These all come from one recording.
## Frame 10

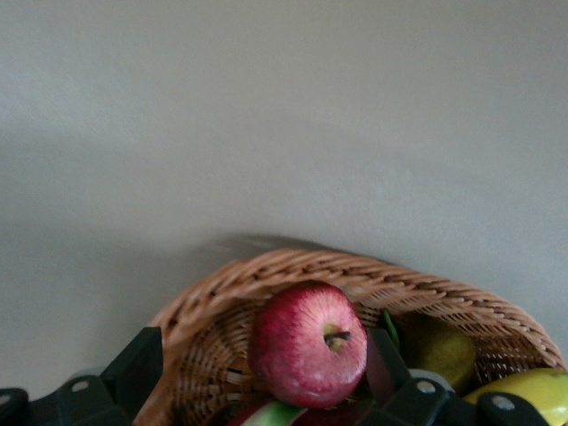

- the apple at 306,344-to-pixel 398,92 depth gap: 84 millimetres.
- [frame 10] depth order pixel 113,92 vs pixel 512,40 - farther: Pixel 512,40.
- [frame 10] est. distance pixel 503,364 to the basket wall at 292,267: 194 millimetres.
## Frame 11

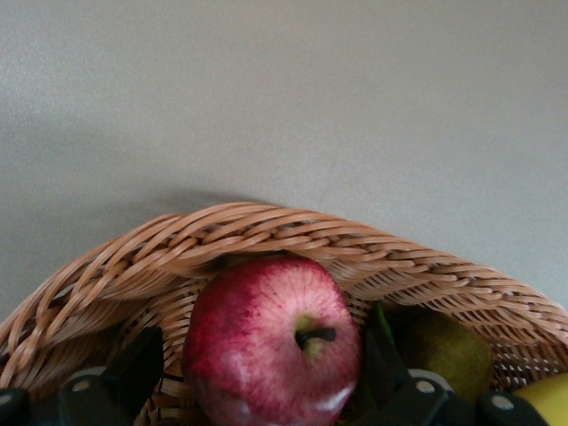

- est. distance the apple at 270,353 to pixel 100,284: 66 millimetres.
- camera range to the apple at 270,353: 123 millimetres.
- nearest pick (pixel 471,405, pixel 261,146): Pixel 471,405.
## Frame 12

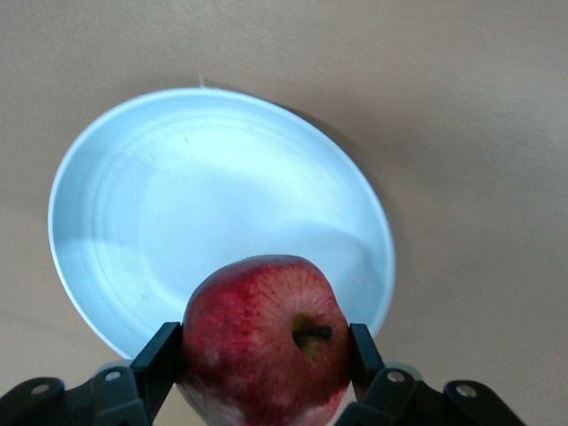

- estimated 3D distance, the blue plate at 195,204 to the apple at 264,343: 113 millimetres.
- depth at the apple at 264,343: 118 millimetres.
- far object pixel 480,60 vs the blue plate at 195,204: The blue plate at 195,204.
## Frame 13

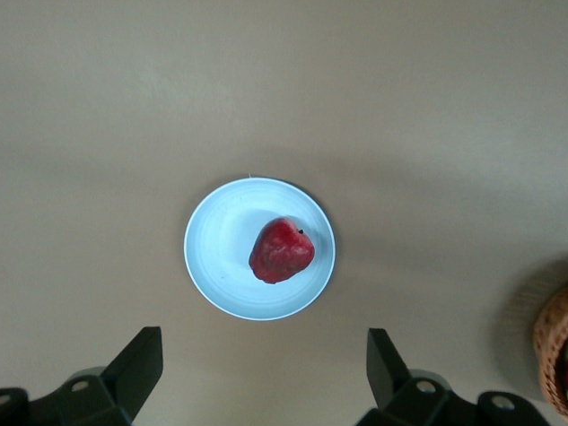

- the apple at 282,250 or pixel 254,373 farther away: Pixel 254,373.
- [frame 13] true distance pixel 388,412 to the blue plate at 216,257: 413 millimetres.
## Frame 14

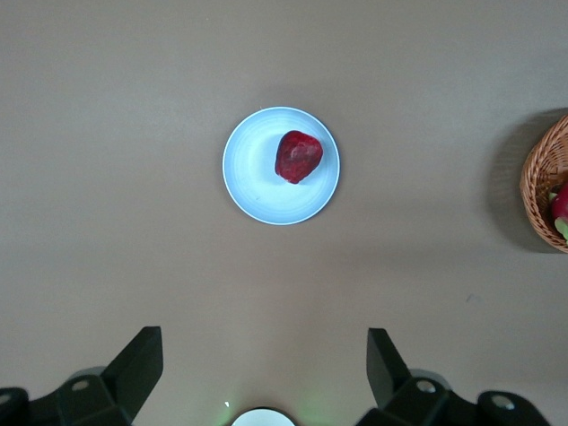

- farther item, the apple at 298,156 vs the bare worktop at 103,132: The bare worktop.
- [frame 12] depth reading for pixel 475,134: 178 millimetres.
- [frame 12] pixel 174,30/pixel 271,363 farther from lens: Pixel 174,30.
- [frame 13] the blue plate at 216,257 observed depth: 482 millimetres.
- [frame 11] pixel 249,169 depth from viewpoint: 198 millimetres.
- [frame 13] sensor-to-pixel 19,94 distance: 438 millimetres.
